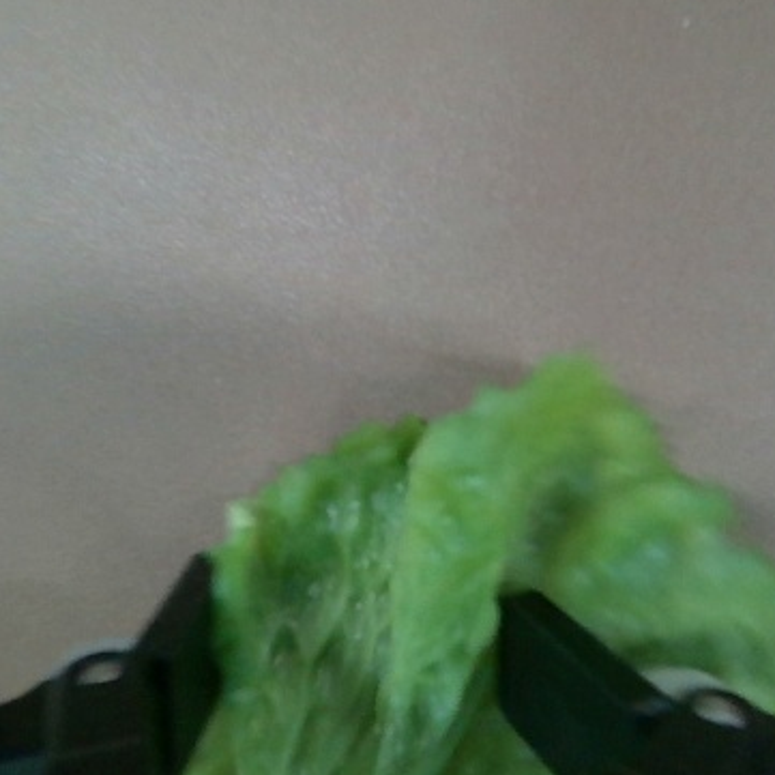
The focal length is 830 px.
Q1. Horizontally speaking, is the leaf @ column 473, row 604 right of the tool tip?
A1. yes

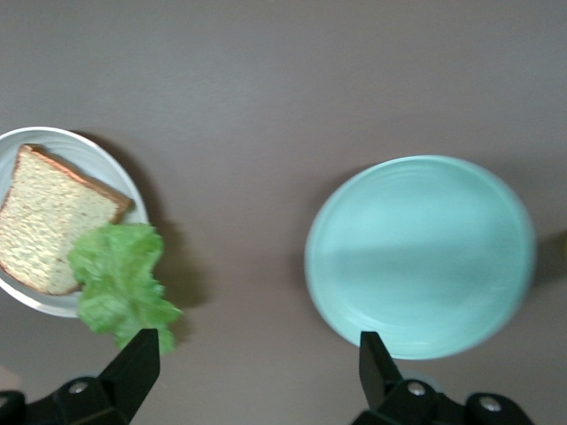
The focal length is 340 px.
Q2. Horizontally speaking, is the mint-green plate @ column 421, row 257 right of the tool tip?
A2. yes

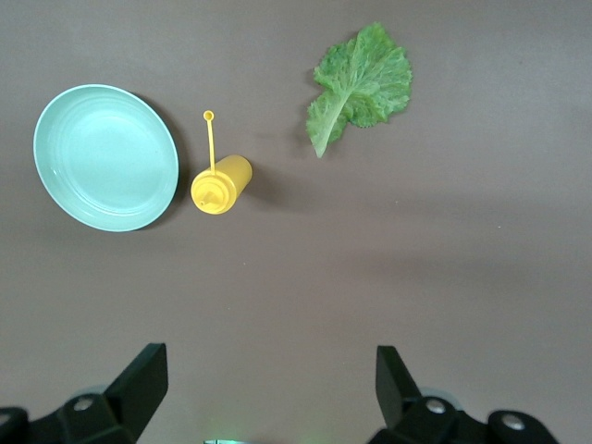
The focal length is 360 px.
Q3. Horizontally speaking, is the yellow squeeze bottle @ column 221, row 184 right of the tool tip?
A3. no

